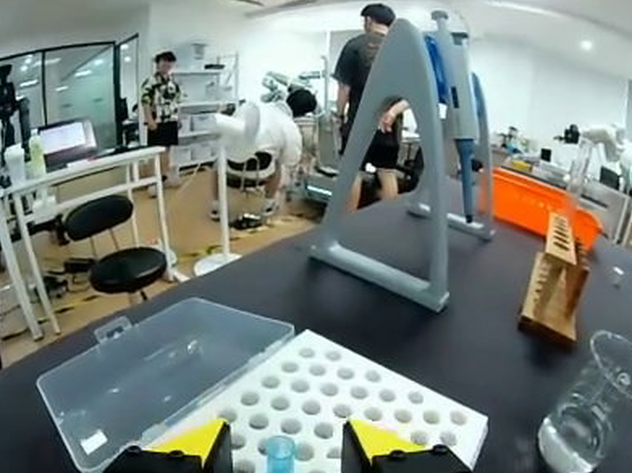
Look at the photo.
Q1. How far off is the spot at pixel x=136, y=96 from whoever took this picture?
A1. About 178.4 inches

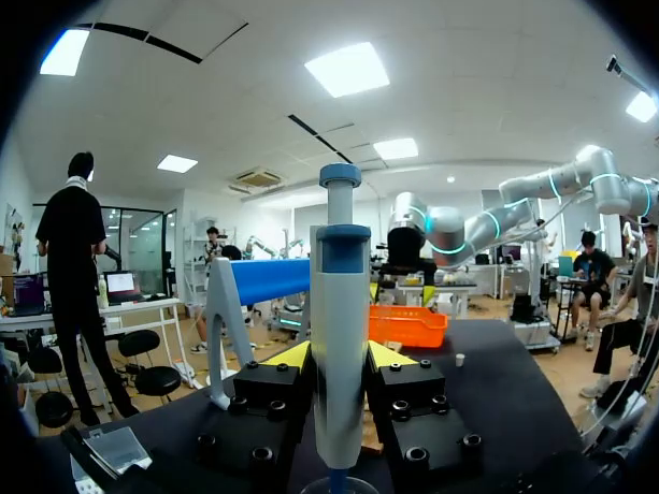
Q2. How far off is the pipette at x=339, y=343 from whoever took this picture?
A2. About 3.2 inches

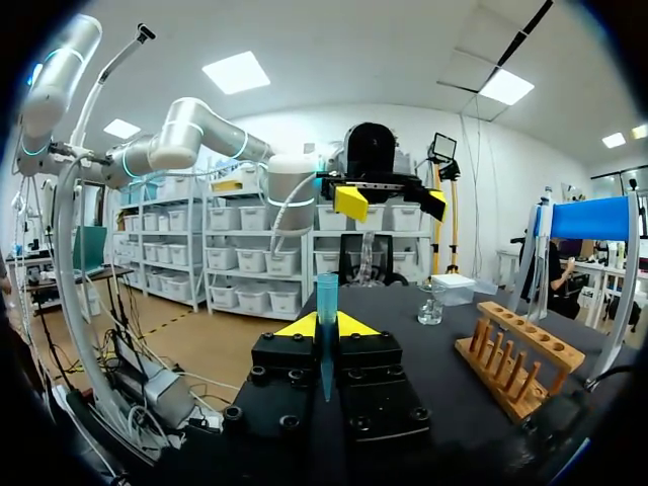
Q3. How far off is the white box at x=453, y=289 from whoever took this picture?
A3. About 19.9 inches

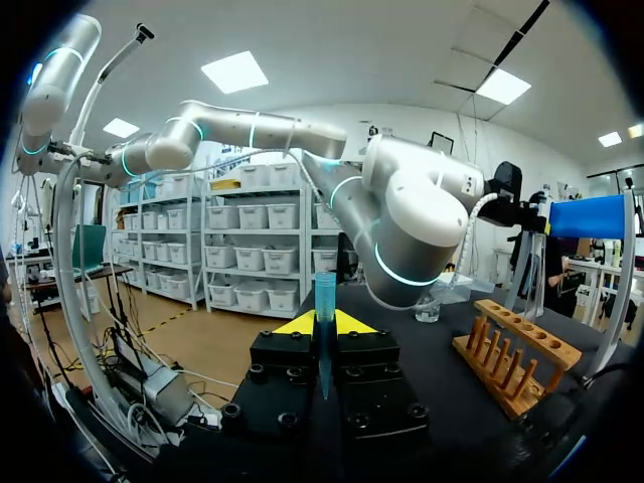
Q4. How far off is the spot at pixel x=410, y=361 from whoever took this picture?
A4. About 10.9 inches

